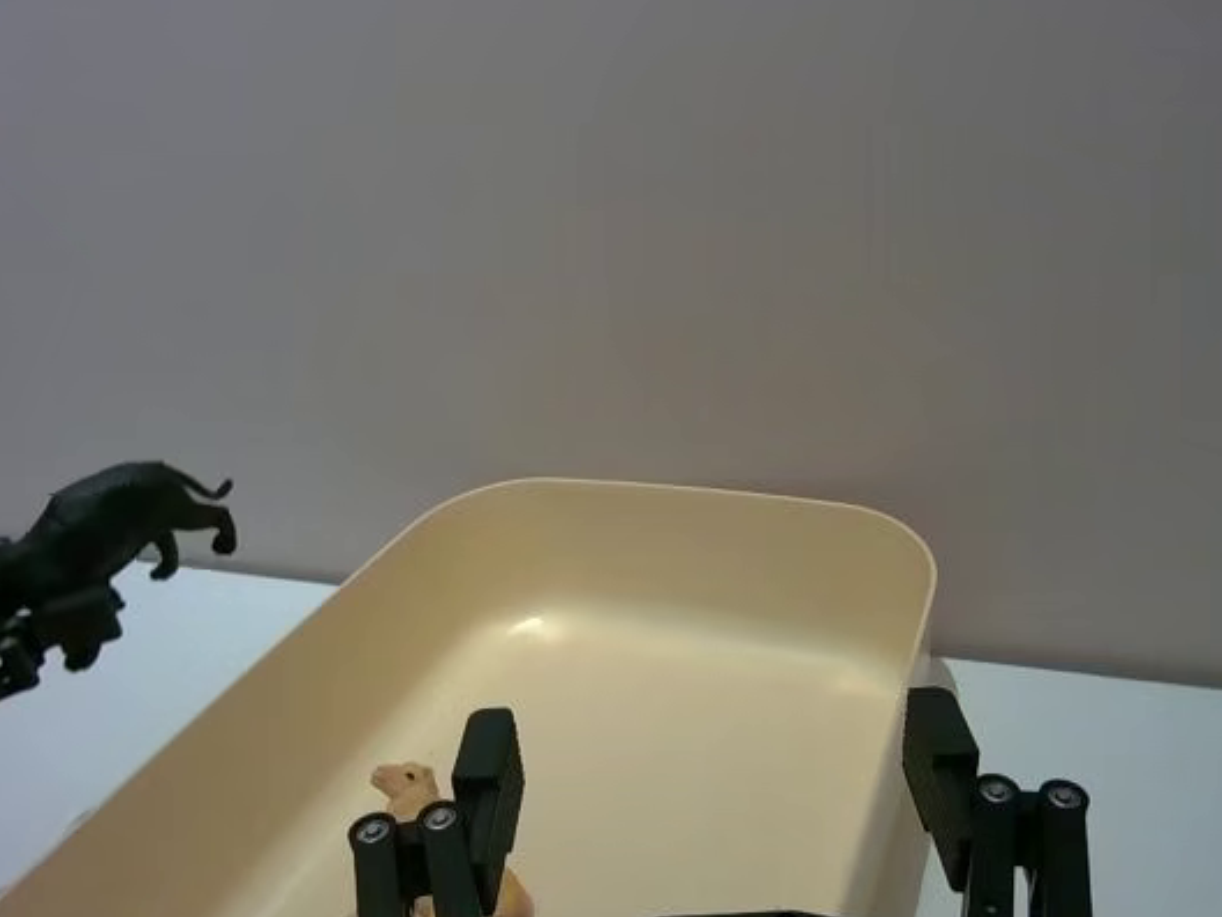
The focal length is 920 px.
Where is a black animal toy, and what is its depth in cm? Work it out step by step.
Pixel: (121, 524)
Endpoints: (44, 510), (111, 640)
Span in pixels = √((111 - 44)² + (640 - 510)²) = 146 px
Real span ≈ 5.4 cm
Distance from the camera = focal length × real span / span in pixels = 920 × 5.4 / 146 = 34.0 cm
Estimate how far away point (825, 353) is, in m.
0.351
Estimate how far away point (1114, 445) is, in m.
0.334
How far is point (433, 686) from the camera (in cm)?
44.0
